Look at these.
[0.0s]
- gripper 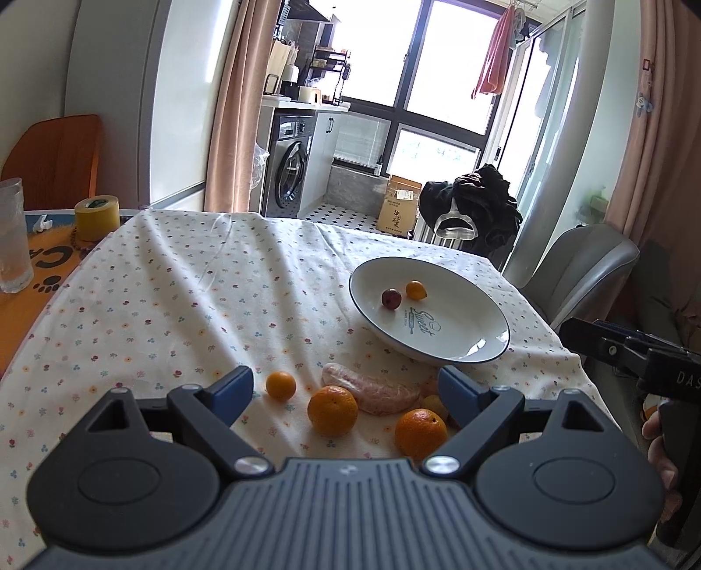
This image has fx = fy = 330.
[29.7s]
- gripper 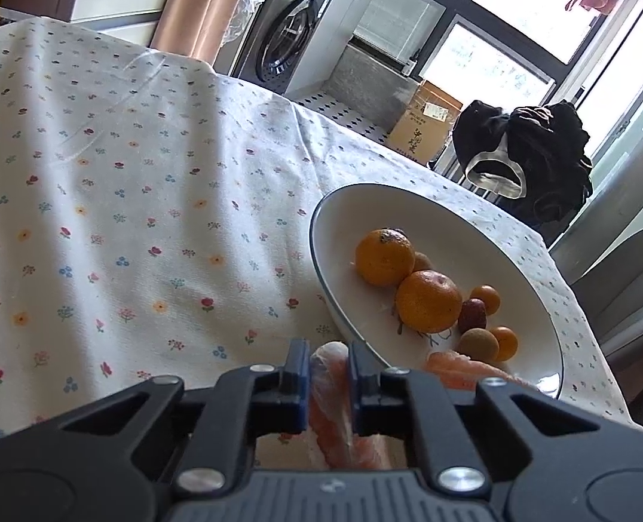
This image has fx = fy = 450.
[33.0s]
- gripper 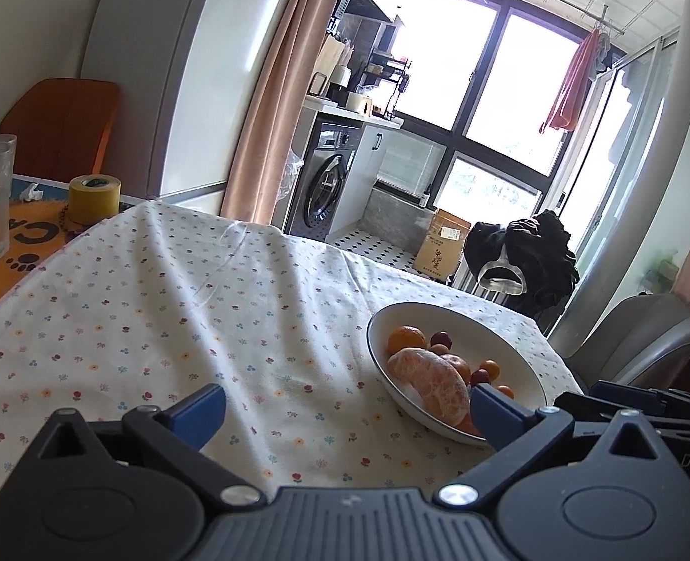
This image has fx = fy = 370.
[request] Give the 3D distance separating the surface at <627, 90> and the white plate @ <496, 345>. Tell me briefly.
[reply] That's roughly 225.3 centimetres.
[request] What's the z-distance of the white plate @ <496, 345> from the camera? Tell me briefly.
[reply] Estimated at 42.1 centimetres.
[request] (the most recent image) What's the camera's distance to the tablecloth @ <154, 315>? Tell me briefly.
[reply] Depth: 31.9 centimetres.
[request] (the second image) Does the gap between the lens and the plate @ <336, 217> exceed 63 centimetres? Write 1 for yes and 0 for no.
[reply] 0
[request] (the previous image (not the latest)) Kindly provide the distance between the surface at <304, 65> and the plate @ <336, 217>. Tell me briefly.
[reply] About 215.4 centimetres, straight-line.
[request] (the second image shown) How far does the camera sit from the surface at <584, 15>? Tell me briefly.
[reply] Its depth is about 198.1 centimetres.
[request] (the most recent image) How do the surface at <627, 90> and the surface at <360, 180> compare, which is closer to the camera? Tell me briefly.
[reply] The surface at <627, 90> is the nearer one.
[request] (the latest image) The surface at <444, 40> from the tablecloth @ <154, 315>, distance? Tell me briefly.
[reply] 302.8 centimetres
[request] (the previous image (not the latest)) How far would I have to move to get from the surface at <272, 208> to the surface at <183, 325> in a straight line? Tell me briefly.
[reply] Roughly 13.1 centimetres.
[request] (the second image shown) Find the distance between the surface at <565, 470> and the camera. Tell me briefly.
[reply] It's roughly 5.6 centimetres from the lens.
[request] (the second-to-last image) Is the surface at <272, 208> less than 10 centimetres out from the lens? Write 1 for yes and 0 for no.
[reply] 0
